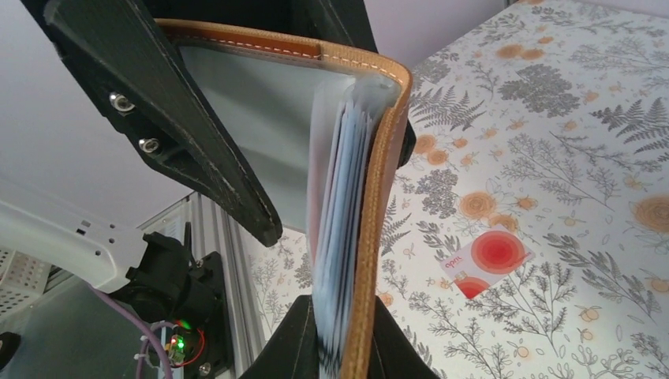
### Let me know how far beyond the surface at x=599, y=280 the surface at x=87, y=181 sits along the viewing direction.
320 millimeters

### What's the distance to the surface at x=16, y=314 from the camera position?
719 millimeters

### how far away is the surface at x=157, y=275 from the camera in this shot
386 millimeters

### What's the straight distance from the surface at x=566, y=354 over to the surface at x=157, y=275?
419 millimeters

